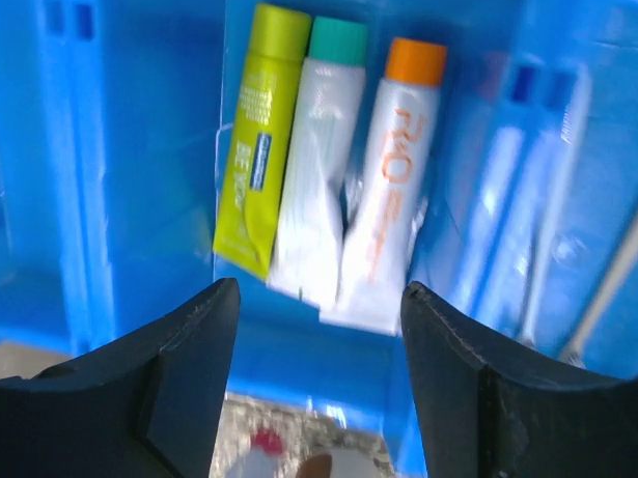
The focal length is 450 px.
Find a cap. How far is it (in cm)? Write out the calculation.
Pixel: (417, 58)
Endpoints: (388, 57), (443, 67)
Apparent size = sqrt((443 - 388)^2 + (67 - 57)^2) = 56 px
Physical size ≈ 2.6 cm
Depth = focal length * physical size / apparent size = 450 * 2.6 / 56 = 20.9 cm
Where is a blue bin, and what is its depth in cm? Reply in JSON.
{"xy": [66, 78], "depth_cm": 15.1}
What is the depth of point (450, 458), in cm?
9.2
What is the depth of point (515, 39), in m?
0.130
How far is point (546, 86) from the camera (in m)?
0.130
